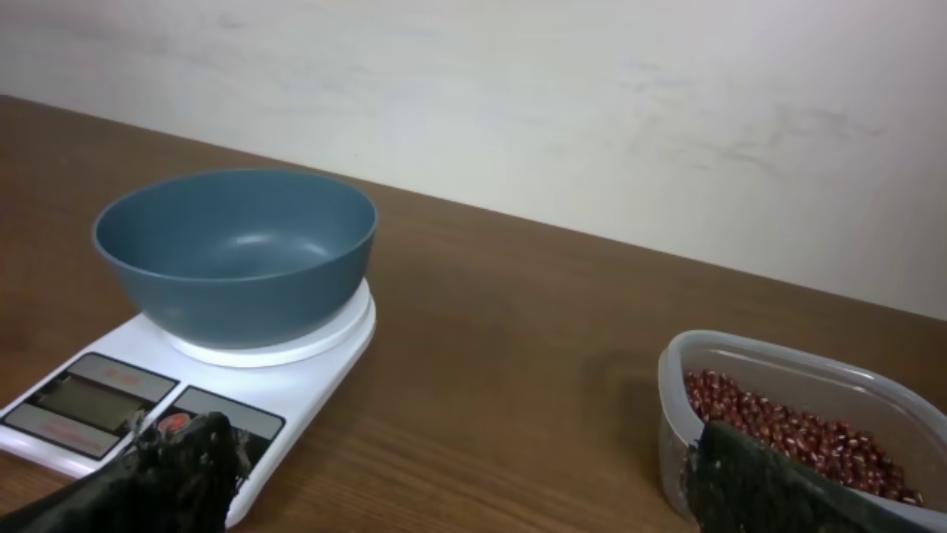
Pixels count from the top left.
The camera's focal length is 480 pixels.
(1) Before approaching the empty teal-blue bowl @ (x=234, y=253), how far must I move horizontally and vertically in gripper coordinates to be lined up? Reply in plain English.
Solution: It's 18.8 cm left and 7.8 cm down.
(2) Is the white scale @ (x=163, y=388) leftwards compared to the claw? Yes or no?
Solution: Yes
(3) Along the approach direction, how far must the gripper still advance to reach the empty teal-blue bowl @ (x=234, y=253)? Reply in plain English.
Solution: The empty teal-blue bowl @ (x=234, y=253): 27.5 cm.
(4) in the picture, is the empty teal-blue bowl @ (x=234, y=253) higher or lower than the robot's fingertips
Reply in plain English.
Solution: The empty teal-blue bowl @ (x=234, y=253) is higher in the picture.
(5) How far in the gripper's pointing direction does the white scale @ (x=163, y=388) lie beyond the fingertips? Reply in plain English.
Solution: Around 15.4 cm to go.
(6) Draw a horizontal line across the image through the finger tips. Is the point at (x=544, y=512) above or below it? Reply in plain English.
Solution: The point at (x=544, y=512) appears below the finger tips in the image.
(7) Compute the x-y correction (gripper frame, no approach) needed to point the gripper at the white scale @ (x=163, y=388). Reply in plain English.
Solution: Move the gripper 18.3 cm left and 11.3 cm down.
